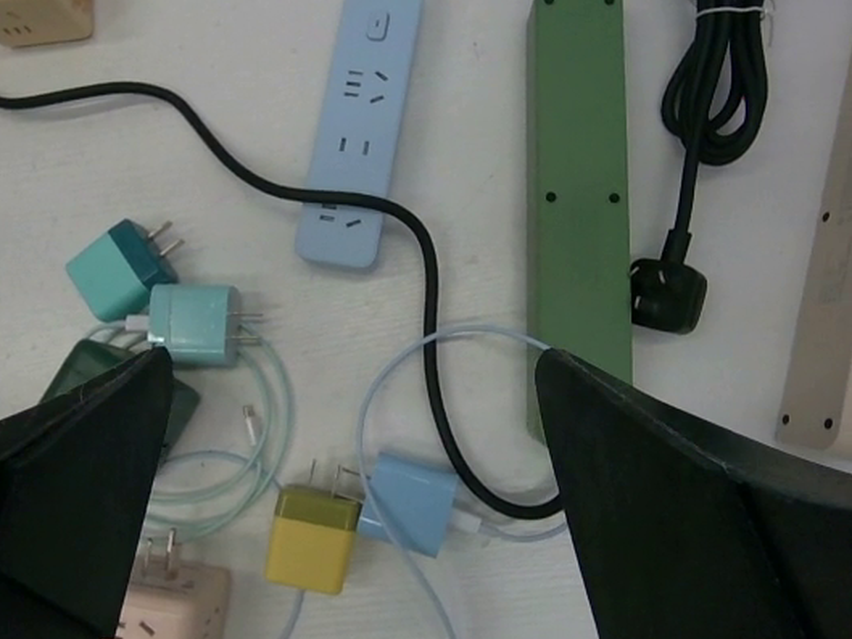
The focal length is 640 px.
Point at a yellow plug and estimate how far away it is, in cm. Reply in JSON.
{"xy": [316, 522], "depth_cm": 30.8}
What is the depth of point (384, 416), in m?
0.343
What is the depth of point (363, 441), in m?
0.341
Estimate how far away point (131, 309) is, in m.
0.341
